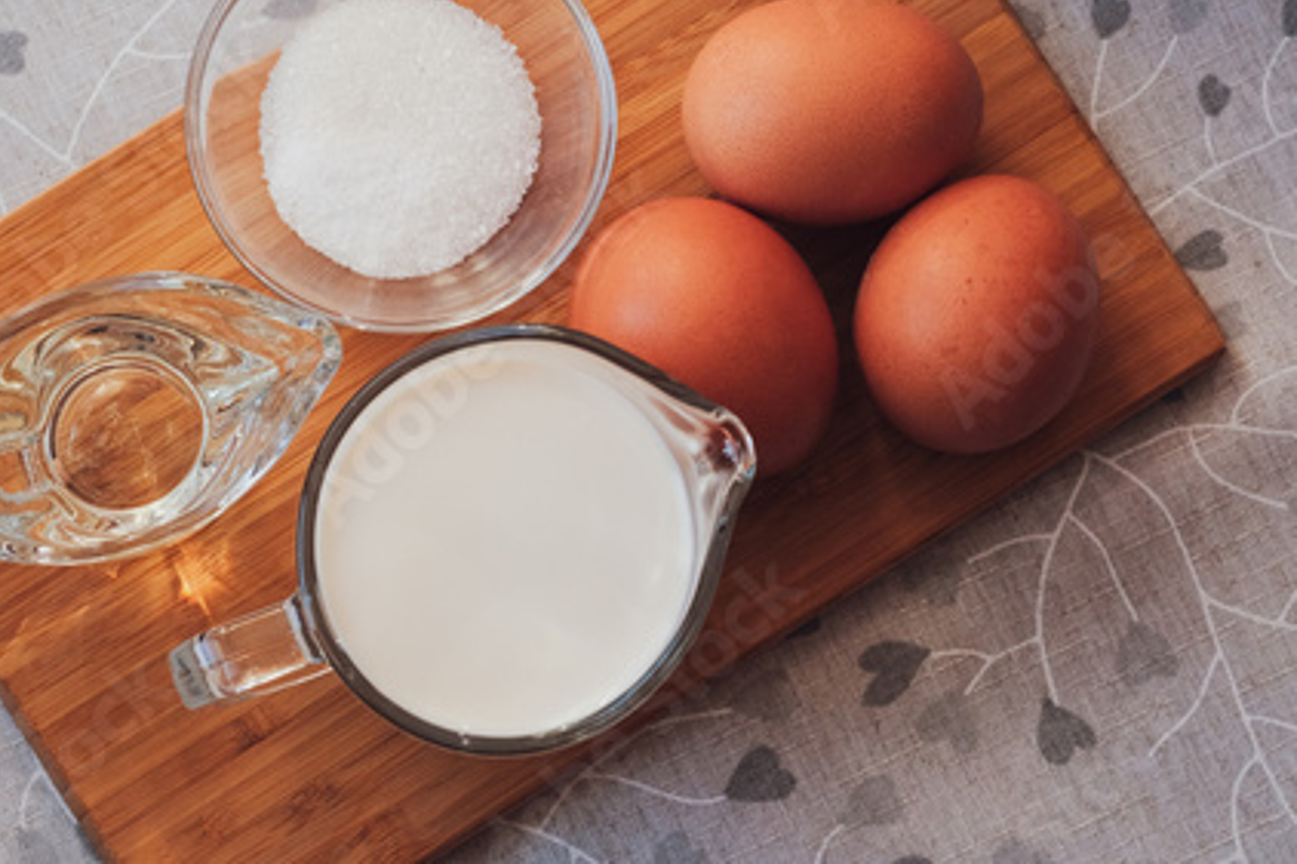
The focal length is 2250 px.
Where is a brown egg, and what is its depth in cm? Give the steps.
Position in the image: (831, 109)
Opposite edges: (683, 118), (981, 96)
Size in the image = √((981 - 683)² + (118 - 96)²) = 299 px
Real size ≈ 5.8 cm
Distance = focal length · real size / size in the image = 2250 · 5.8 / 299 = 43.6 cm
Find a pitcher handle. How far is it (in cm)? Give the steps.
Position in the image: (247, 656)
Opposite edges: (173, 677), (311, 641)
Size in the image = √((311 - 173)² + (677 - 641)²) = 143 px
Real size ≈ 2.8 cm
Distance = focal length · real size / size in the image = 2250 · 2.8 / 143 = 44.1 cm
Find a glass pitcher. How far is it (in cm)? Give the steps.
Position in the image: (496, 542)
Opposite edges: (182, 696), (742, 425)
Size in the image = √((742 - 182)² + (696 - 425)²) = 622 px
Real size ≈ 12.0 cm
Distance = focal length · real size / size in the image = 2250 · 12.0 / 622 = 43.4 cm
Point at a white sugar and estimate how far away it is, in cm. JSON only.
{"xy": [398, 133], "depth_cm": 45.9}
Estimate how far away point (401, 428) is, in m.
0.436
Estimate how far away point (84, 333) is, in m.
0.468
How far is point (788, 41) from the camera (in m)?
0.438
